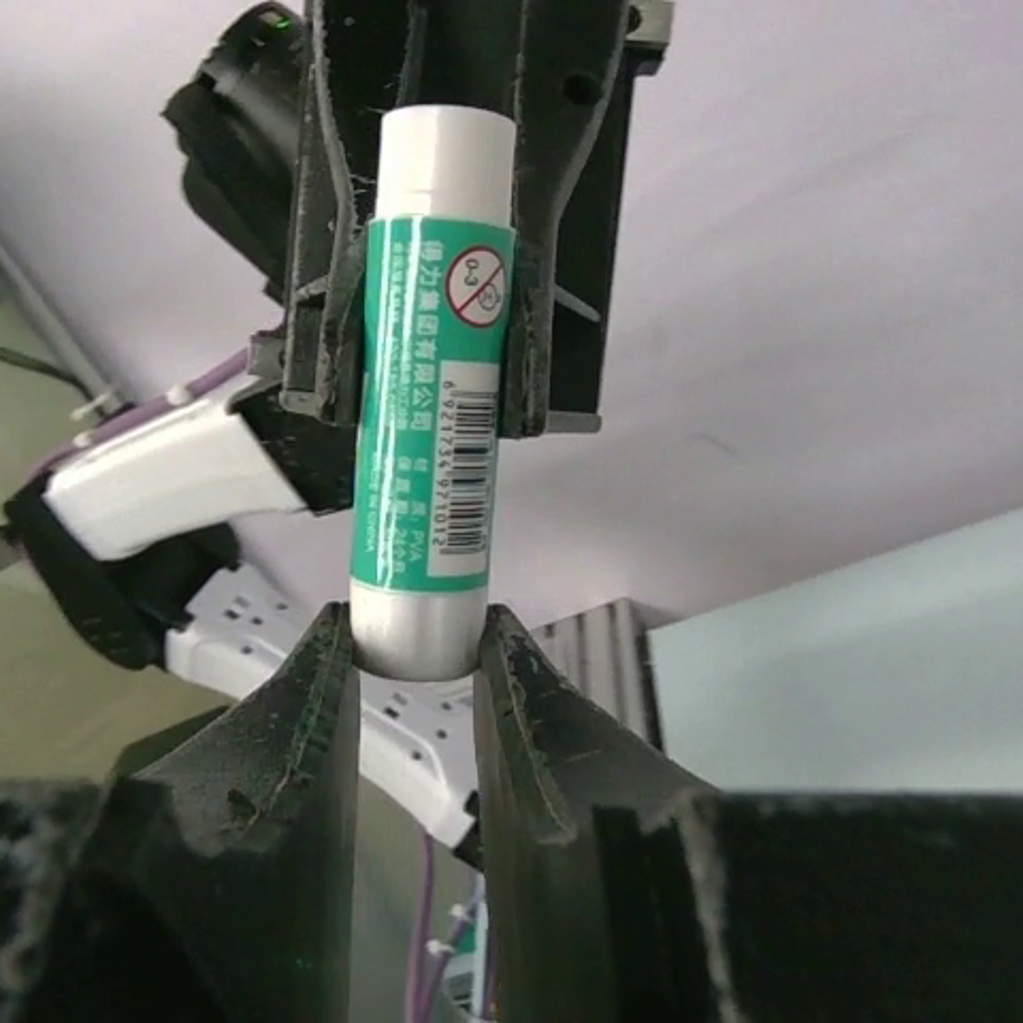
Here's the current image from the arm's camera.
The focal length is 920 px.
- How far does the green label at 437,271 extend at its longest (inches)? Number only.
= 1.8
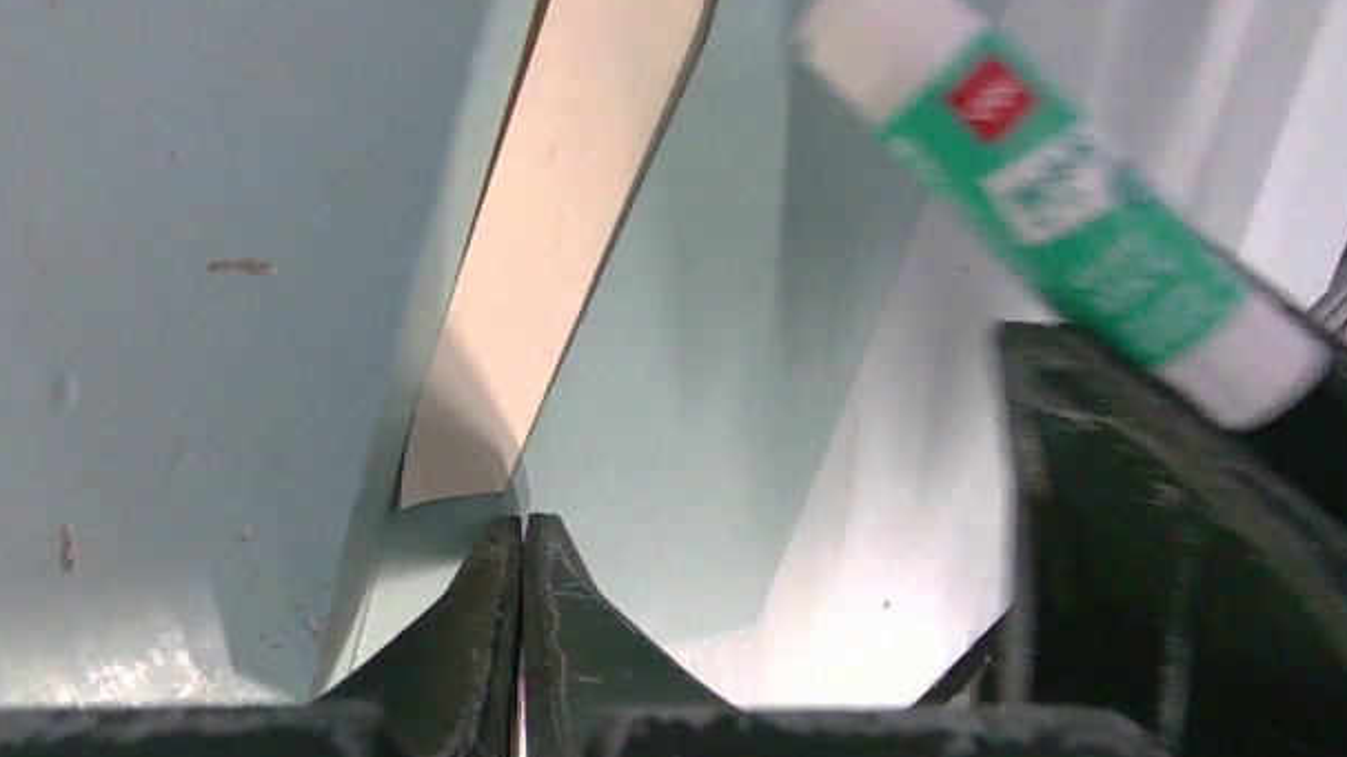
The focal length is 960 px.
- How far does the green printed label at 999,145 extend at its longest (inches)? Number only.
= 2.0
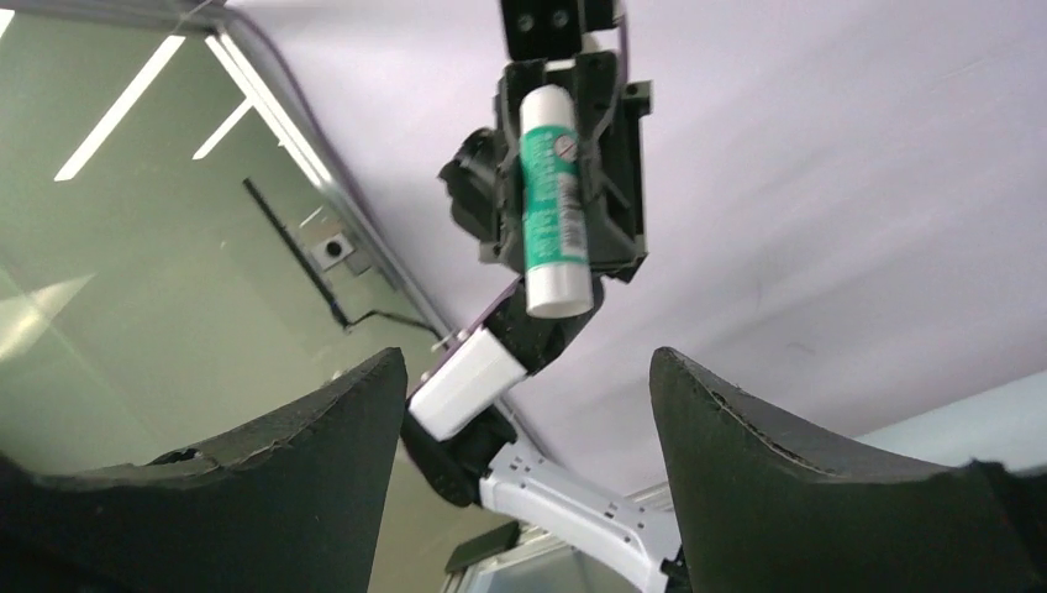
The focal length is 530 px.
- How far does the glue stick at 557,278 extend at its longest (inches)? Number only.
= 3.1
